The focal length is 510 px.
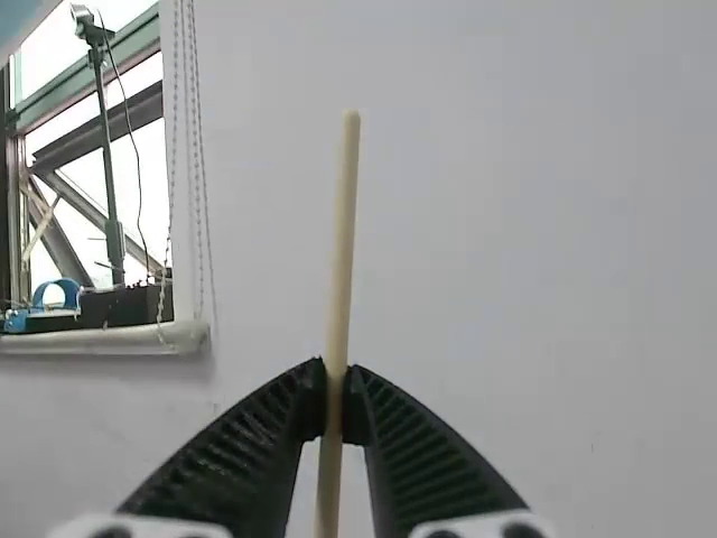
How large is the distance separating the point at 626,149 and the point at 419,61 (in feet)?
0.515

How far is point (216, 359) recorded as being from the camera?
50.7cm

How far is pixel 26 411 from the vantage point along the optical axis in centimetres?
76.3

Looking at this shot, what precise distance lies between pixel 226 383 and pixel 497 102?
0.352 meters

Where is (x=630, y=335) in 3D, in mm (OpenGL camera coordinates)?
(161, -41, -297)

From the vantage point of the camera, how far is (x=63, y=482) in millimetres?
693

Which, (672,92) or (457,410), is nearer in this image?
(672,92)

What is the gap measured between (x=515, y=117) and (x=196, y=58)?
340mm

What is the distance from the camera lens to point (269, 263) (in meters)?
0.464

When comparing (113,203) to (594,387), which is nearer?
(594,387)

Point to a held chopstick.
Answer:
[344,225]

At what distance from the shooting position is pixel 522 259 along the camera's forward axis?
0.332 m

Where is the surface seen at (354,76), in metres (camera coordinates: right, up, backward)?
(0.001, 0.149, -0.406)

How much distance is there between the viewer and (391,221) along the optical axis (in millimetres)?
389

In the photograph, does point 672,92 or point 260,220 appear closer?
point 672,92

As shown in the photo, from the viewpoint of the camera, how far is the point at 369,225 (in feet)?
1.316

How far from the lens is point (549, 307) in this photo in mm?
323

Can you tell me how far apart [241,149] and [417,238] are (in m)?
0.206
